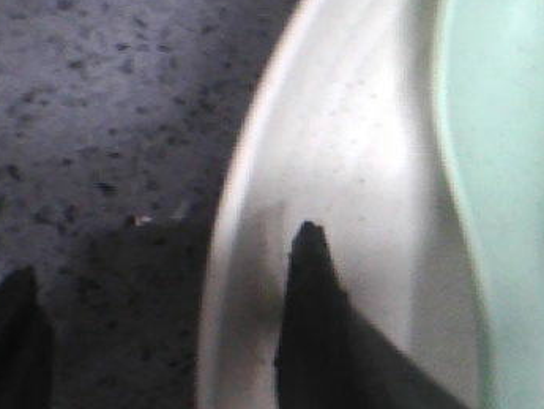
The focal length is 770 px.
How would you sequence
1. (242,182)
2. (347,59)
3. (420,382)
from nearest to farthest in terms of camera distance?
1. (420,382)
2. (242,182)
3. (347,59)

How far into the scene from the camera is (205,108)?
0.138 m

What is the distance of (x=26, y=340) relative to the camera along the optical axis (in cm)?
10.7

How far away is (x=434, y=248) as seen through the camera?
0.154 m

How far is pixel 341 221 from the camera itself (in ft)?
0.476

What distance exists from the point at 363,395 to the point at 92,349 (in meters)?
0.060

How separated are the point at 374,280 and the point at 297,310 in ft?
0.115

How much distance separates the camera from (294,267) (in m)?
0.125

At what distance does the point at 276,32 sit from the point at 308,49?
2.2 cm

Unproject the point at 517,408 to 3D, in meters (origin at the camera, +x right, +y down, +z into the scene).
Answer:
(0.046, 0.038, 0.156)

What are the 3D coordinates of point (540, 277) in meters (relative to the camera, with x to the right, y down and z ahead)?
(0.049, 0.013, 0.152)

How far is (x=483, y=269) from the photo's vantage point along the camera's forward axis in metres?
0.145

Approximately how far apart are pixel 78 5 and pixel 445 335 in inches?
3.68

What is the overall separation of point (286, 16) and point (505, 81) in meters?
0.040

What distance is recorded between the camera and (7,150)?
0.127 m

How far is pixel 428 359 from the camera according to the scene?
6.14 inches

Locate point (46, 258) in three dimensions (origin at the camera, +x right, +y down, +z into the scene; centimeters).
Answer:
(-3.9, 0.9, 13.1)

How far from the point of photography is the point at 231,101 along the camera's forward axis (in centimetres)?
14.0

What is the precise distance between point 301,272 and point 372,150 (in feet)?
0.109

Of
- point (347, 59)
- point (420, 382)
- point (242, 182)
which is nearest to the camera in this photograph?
point (420, 382)

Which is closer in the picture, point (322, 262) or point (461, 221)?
point (322, 262)

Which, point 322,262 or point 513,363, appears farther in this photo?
point 513,363

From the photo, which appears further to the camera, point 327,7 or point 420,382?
point 327,7
